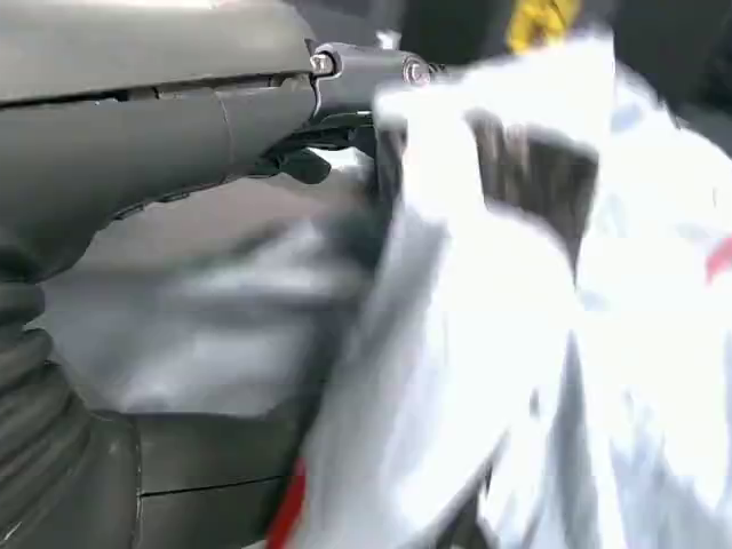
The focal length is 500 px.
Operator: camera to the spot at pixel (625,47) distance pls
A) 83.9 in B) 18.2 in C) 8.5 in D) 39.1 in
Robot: C
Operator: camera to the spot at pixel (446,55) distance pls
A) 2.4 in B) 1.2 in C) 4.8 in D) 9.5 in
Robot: D
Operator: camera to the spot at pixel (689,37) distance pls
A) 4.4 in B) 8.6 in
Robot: B
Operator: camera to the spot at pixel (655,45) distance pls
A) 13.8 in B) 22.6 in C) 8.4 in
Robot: C
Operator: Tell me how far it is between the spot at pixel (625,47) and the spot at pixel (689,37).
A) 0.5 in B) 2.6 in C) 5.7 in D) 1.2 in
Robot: D
